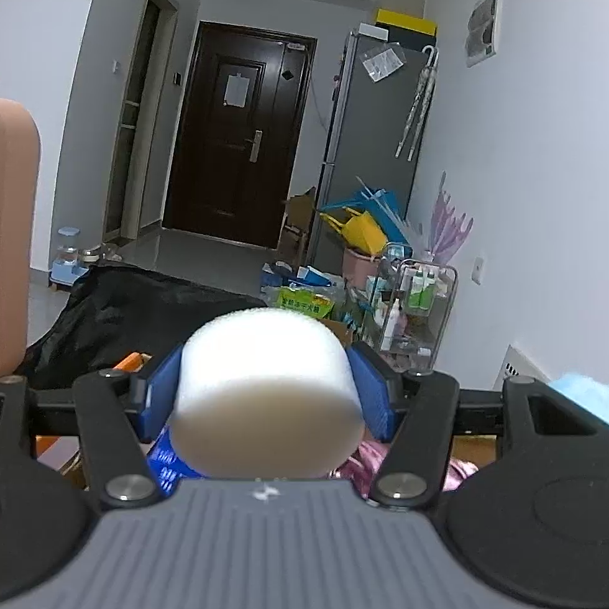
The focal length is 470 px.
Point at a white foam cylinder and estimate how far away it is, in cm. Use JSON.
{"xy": [268, 392], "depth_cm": 11.5}
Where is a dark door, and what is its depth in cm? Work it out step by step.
Position in the image: (240, 140)
Endpoints: (179, 123), (297, 145)
Apparent size = √((297 - 179)² + (145 - 123)²) = 120 px
True size ≈ 120.0 cm
Depth = focal length · true size / apparent size = 470 · 120.0 / 120 = 470.0 cm
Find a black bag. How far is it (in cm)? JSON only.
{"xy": [140, 314], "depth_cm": 103.8}
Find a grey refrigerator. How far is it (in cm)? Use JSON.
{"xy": [370, 146], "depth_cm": 272.7}
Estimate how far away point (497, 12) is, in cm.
163.4
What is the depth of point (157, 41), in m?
3.673
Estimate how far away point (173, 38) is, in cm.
376.0
